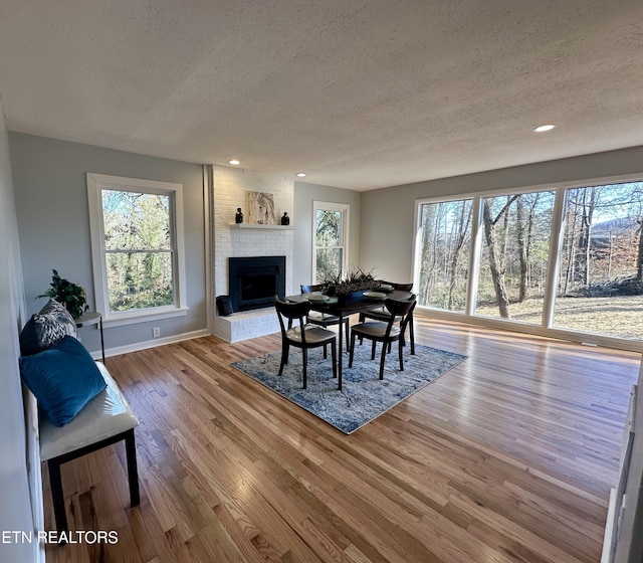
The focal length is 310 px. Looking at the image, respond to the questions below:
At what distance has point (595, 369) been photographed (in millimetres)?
3457

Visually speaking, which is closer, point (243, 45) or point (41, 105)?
point (243, 45)

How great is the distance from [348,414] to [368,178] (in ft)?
13.7

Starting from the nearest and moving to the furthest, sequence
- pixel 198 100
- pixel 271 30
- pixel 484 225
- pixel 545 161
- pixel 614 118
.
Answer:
pixel 271 30 → pixel 198 100 → pixel 614 118 → pixel 545 161 → pixel 484 225

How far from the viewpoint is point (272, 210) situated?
201 inches

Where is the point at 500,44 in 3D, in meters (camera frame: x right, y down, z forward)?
(1.01, -1.33, 1.72)

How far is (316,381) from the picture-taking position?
3154 mm

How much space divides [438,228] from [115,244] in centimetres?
520

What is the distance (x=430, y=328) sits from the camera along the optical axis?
5168mm

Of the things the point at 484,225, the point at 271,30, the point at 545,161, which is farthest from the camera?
the point at 484,225

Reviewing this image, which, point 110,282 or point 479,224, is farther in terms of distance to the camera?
point 479,224

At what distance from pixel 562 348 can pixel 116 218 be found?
6.09 m

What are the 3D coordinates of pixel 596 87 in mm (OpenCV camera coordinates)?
(1983, -1395, 2203)

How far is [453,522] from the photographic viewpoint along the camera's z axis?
161cm

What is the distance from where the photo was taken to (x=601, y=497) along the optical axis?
1.76 metres

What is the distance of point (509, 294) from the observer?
500cm

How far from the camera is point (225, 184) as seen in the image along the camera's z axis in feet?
14.8

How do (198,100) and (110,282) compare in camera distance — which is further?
(110,282)

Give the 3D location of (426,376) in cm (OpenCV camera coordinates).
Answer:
(113, 102, 328)

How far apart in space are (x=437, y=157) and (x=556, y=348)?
3049mm

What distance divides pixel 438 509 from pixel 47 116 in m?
4.19

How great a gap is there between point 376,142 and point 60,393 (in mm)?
3424

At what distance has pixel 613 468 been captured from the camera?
1.98 m
